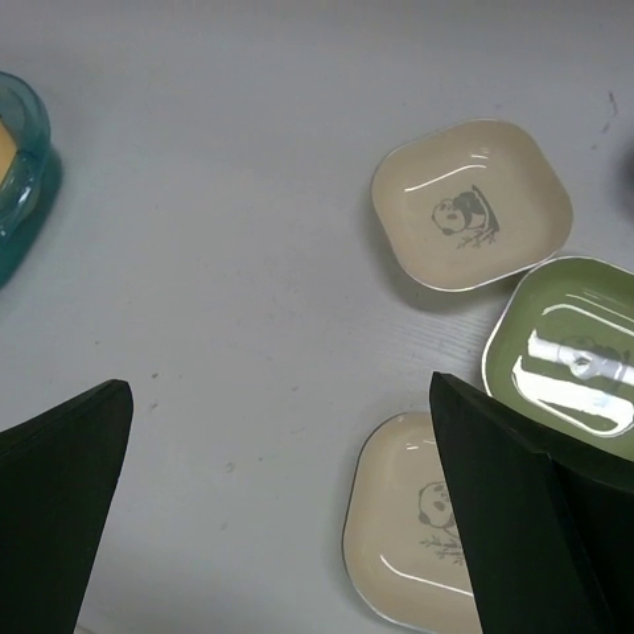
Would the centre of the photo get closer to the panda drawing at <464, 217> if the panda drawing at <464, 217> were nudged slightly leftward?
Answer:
yes
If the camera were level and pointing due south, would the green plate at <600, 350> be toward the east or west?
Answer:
west
